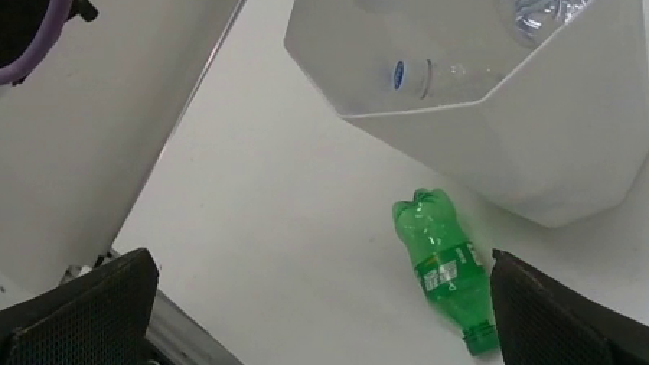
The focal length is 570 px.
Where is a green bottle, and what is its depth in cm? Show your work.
Location: (453, 279)
Opposite edges: (415, 194), (486, 350)
Apparent size = sqrt((486 - 415)^2 + (350 - 194)^2) = 171 px
Physical size ≈ 15.8 cm
Distance = focal length * physical size / apparent size = 570 * 15.8 / 171 = 52.7 cm
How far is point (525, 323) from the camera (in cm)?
11.9
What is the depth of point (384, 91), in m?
0.455
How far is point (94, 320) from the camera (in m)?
0.114
